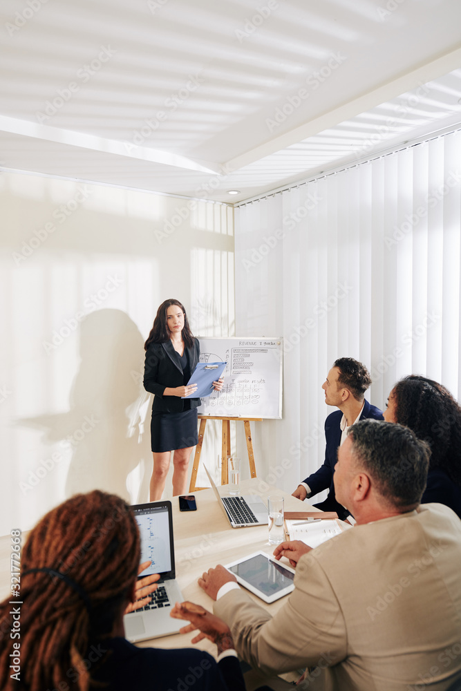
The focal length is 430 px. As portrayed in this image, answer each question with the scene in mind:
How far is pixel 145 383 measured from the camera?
3.53 meters

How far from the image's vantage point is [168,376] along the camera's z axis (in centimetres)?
354

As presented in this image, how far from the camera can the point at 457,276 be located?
2.52 metres

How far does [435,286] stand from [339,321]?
0.76 m

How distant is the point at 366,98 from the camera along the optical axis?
2.34 metres

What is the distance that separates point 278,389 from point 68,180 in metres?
2.39

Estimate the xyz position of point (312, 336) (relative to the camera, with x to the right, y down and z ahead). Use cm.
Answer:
(67, -8, 347)

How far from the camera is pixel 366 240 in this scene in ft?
9.87

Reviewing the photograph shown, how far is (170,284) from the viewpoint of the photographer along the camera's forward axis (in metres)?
3.89

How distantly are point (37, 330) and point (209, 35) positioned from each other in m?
2.31

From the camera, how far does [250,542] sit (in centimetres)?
177

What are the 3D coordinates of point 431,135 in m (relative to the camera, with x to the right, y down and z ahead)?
(1.23, -1.29, 2.61)

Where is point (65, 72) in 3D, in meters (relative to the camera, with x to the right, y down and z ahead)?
(-0.81, -1.34, 2.09)

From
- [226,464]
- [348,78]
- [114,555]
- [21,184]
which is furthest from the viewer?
[226,464]

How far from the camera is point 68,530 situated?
806 mm

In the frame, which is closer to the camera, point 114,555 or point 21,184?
point 114,555

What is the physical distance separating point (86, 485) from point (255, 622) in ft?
8.52

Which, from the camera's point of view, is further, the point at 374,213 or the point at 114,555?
the point at 374,213

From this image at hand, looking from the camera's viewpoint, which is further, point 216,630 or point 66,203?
point 66,203

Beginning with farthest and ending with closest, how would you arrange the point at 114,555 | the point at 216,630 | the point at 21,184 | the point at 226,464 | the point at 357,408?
the point at 226,464
the point at 21,184
the point at 357,408
the point at 216,630
the point at 114,555

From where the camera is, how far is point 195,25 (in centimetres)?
177

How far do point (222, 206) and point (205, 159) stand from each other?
964mm

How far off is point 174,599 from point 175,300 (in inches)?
100
